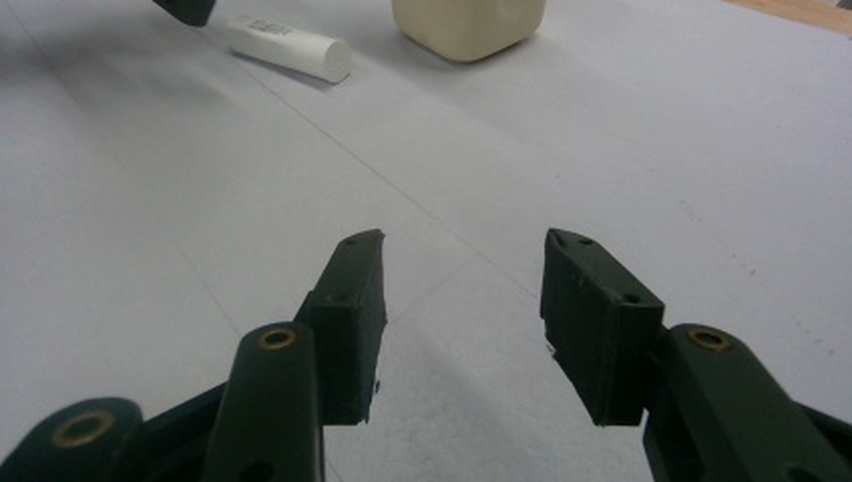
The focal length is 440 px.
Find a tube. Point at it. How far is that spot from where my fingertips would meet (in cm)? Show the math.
Where the fingertips would meet: at (459, 265), depth ≈ 11.2 cm
Tube: at (290, 49), depth ≈ 26.1 cm
Forward = object depth − fingertip depth = 26.1 − 11.2 = 14.9 cm
Right of the fingertips ≈ -9.0 cm
Down from the fingertips ≈ -12.1 cm
Total distance = √(forward² + right² + down²) = √(14.9² + (-9.0)² + (-12.1)²) = 21.2 cm
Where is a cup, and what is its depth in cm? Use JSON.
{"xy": [469, 25], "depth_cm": 24.6}
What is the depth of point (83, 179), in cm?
22.0
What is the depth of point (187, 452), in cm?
6.1
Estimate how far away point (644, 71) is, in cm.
26.5
